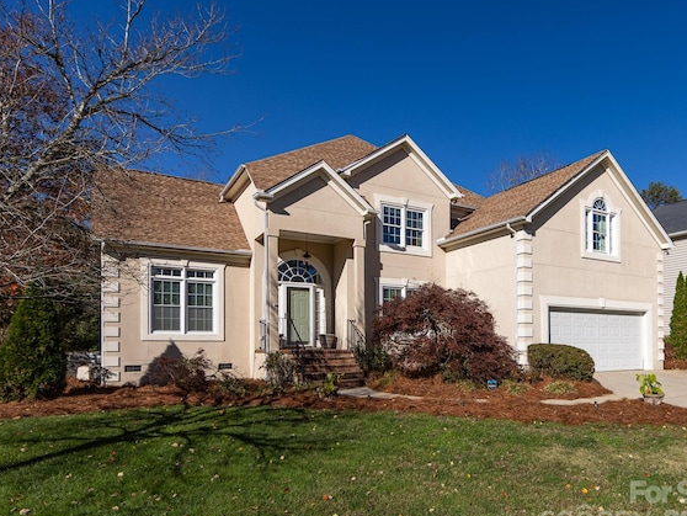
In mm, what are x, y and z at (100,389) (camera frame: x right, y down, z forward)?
(-5424, 2944, 11937)

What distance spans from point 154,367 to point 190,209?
16.0 ft

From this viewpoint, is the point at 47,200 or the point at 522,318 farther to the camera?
the point at 522,318

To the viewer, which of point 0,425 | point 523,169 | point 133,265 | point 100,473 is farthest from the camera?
point 523,169

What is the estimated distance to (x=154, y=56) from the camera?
27.8ft

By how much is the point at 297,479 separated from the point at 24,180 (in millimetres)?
5198

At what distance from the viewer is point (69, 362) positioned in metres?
16.2

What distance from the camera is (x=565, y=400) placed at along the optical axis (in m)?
11.5

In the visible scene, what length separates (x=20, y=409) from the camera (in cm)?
964

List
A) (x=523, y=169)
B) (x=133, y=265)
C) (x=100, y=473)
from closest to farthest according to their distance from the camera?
(x=100, y=473) < (x=133, y=265) < (x=523, y=169)

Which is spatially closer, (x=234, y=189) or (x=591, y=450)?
(x=591, y=450)

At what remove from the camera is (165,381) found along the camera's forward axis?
13.1 meters

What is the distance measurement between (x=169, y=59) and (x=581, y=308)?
13.6 metres

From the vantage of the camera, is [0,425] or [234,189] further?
[234,189]

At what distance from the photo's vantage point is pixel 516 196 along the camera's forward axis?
1735 cm

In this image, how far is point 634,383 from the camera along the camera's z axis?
14.1 m

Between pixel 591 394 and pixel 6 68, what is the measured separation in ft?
44.1

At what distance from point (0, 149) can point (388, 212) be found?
11.5 meters

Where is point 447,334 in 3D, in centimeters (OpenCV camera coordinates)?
(272, 199, 1360)

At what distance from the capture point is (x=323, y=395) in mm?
11239

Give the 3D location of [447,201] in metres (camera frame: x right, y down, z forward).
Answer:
(3.60, -1.96, 17.98)

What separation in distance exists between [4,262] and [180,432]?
3.35 m

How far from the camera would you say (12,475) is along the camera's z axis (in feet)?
19.9
